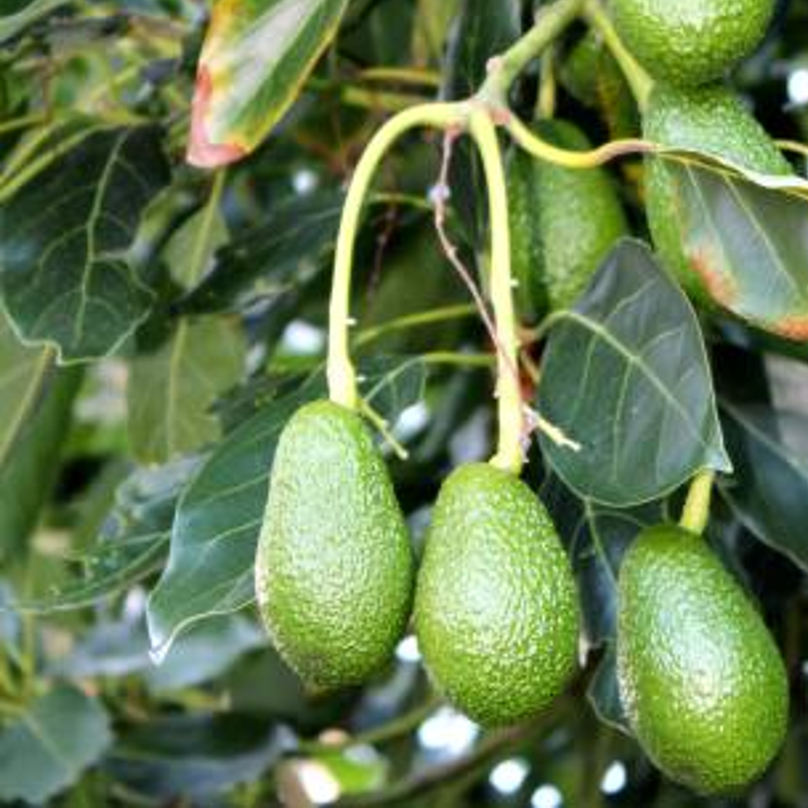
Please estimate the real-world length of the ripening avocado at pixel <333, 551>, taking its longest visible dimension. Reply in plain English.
It comes to about 90mm.
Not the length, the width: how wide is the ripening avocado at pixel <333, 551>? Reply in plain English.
Somewhere near 49mm.
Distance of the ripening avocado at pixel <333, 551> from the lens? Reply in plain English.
1094mm from the camera.
